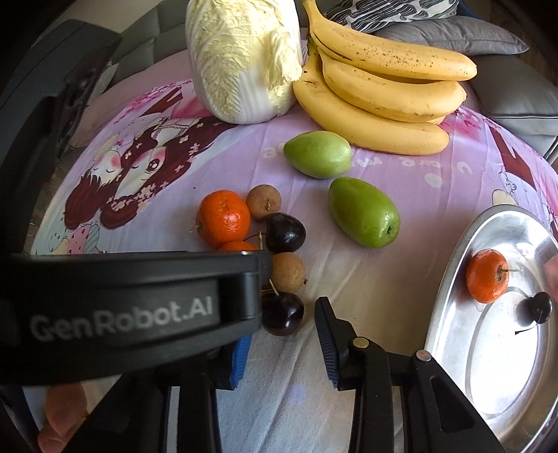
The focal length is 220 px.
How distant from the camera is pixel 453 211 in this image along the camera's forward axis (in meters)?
0.13

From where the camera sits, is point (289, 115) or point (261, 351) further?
point (289, 115)

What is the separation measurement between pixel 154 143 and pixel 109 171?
0.309ft

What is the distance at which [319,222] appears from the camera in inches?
5.91

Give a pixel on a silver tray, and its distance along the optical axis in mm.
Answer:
(450, 289), 89 mm

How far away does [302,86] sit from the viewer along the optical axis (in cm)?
15.7

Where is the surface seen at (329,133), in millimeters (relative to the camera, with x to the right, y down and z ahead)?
(36, -87, 147)

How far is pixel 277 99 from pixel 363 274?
0.582 ft

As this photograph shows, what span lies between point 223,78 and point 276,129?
76 mm

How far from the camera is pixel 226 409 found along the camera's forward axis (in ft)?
0.34

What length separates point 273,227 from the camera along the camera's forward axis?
136 millimetres

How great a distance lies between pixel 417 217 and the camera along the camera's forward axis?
0.449 feet

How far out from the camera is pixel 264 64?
0.13 meters

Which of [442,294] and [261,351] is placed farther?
[261,351]

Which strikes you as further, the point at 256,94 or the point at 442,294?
the point at 256,94

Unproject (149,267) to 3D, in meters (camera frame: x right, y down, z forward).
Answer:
(-0.023, 0.004, 0.032)

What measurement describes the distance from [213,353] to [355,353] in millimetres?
56

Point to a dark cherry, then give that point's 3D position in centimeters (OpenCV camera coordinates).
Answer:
[281,314], at (0.0, 3.7, 11.2)

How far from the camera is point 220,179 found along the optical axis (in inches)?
7.06
